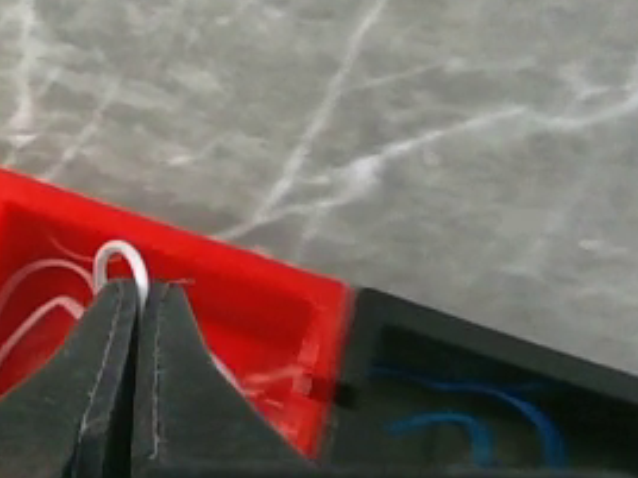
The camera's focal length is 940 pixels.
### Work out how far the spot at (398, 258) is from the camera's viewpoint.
Estimated at 15.4 in.

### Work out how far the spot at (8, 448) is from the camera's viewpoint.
Estimated at 3.1 in.

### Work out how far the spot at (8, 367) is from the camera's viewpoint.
Estimated at 13.0 in.

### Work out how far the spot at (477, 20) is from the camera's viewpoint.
Estimated at 16.7 in.

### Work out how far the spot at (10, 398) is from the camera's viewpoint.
Estimated at 3.7 in.

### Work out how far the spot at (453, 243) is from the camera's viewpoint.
Estimated at 15.7 in.

